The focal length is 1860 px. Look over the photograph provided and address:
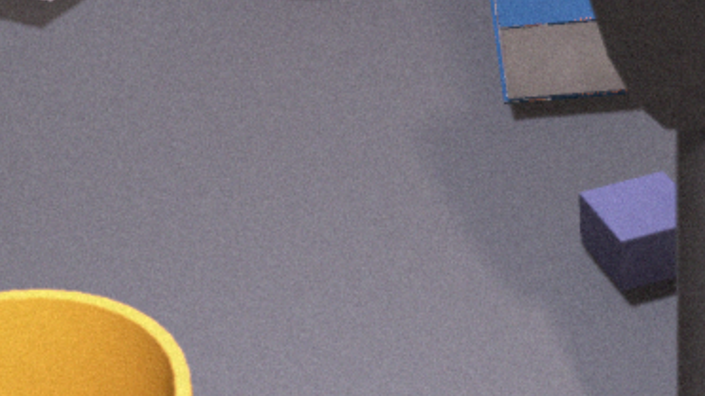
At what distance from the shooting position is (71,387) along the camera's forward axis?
43.3 cm

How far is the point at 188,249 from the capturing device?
2.015ft

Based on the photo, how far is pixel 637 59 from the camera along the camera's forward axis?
37.3 centimetres

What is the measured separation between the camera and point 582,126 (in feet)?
2.157

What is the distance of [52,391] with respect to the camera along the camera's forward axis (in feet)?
1.426

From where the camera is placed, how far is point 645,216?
1.877ft
